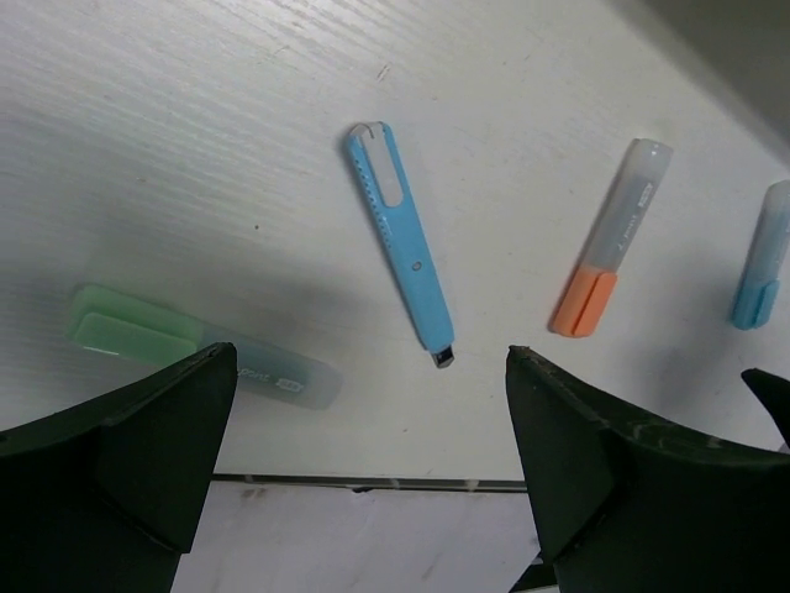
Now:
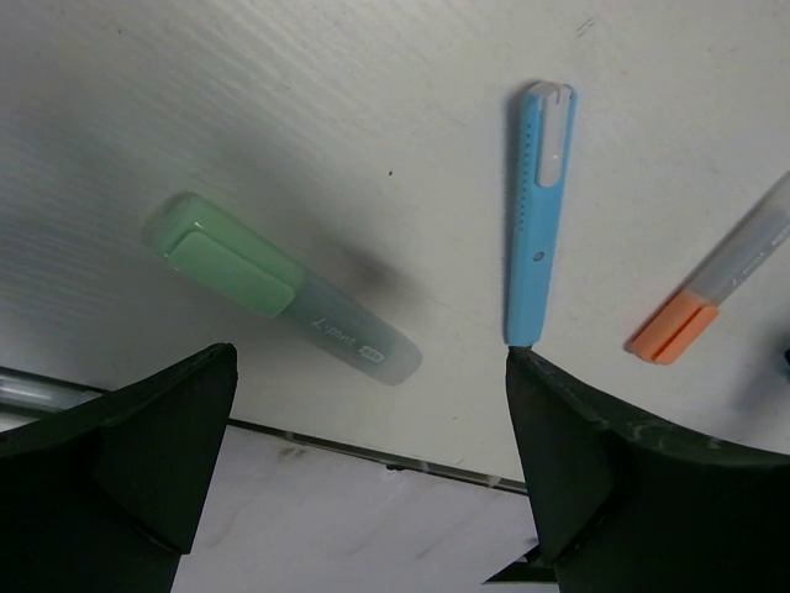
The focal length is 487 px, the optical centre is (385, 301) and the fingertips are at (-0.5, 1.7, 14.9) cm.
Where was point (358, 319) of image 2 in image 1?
[267, 356]
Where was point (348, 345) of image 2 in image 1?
[264, 381]
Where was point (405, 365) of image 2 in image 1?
[327, 388]
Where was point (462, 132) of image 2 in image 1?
[307, 180]
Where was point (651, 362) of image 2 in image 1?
[572, 337]
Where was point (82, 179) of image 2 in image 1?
out of view
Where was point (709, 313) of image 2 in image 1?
[607, 279]
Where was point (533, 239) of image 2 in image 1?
[405, 252]
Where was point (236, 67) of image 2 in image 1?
[94, 176]
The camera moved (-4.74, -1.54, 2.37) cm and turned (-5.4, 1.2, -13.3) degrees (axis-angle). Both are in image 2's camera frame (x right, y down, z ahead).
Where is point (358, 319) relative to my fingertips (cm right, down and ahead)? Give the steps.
Same point in image 1: (267, 356)
Lens distortion: small
Without the rotation = (267, 356) rotated by (5.4, -1.2, 13.3) degrees = (252, 281)
Parallax in x = 252 - 358 = -106 px
Pixels from centre = 252 - 385 = -133 px
Depth = (focal length * move right - pixels from centre * move ahead) / parallax = (487 * (-4.74) - (-133) * 2.37) / (-106) = (-2308.38 - (-315.21)) / (-106) = -1993.17 / (-106) = 18.8 cm
Right of the camera = (x - centre x) * depth / focal length = (358 - 385) * 18.8 / 487 = -1.0 cm
Down from the camera = (y - centre y) * depth / focal length = (319 - 301) * 18.8 / 487 = 0.7 cm
Offset = (right, down, depth) - fingertips = (-1.0, 0.7, 18.8) - (-0.5, 1.7, 14.9) = (-0.5, -1.0, 3.9) cm
Would closing now pinch that exact spot? no
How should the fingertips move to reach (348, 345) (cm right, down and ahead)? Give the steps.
Same point in image 1: (264, 381)
Lens distortion: small
Without the rotation = (264, 381) rotated by (5.4, -1.2, 13.3) degrees = (244, 304)
Parallax in x = 244 - 348 = -104 px
Pixels from centre = 244 - 385 = -141 px
Depth = (focal length * move right - pixels from centre * move ahead) / parallax = (487 * (-4.74) - (-141) * 2.37) / (-104) = (-2308.38 - (-334.17)) / (-104) = -1974.21 / (-104) = 19.0 cm
Right of the camera = (x - centre x) * depth / focal length = (348 - 385) * 19.0 / 487 = -1.4 cm
Down from the camera = (y - centre y) * depth / focal length = (345 - 301) * 19.0 / 487 = 1.7 cm
Offset = (right, down, depth) - fingertips = (-1.4, 1.7, 19.0) - (-0.5, 1.7, 14.9) = (-0.9, 0.0, 4.1) cm
Would closing now pinch that exact spot? no
